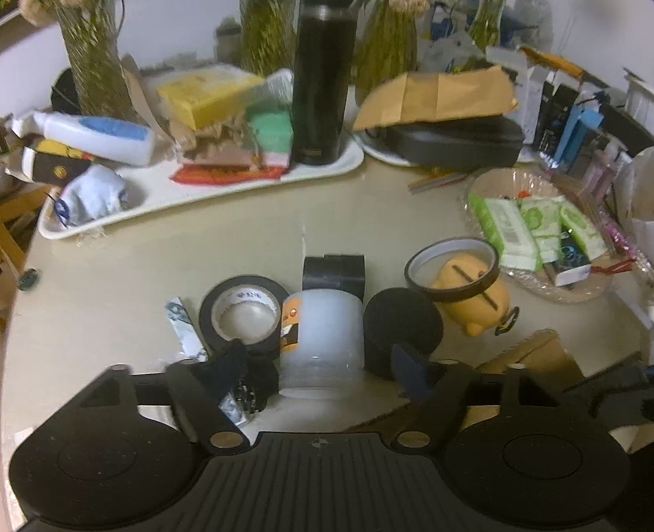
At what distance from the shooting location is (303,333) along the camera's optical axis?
0.583 feet

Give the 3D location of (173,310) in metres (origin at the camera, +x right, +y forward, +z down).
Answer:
(-0.122, 0.229, 0.035)

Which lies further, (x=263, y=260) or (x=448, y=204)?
(x=448, y=204)

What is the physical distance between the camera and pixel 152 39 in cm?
61.7

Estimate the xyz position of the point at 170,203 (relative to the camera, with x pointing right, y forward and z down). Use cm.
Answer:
(-16.4, 29.9, -6.7)

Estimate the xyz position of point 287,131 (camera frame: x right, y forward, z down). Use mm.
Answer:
(-43, 328, -149)

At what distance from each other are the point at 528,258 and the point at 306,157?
10.90 inches

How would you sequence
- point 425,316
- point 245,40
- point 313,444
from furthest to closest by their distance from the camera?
point 245,40 → point 425,316 → point 313,444

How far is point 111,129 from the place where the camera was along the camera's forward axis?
30.7 cm

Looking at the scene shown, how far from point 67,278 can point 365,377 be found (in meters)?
0.300

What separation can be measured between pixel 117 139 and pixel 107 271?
179mm

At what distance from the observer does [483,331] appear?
9.01 inches

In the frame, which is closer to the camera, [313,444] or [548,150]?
[313,444]

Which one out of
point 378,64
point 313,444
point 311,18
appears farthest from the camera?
point 378,64

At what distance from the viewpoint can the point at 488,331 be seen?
0.829 feet

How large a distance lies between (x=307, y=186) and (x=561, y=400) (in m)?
0.331

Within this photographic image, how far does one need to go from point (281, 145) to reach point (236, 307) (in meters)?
0.192

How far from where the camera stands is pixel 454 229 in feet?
1.103

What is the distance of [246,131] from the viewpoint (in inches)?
12.00

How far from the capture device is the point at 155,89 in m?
0.302

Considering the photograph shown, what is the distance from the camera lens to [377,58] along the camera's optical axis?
1.478 ft

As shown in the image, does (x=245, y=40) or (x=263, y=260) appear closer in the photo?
(x=263, y=260)

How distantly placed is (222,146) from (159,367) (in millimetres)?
222
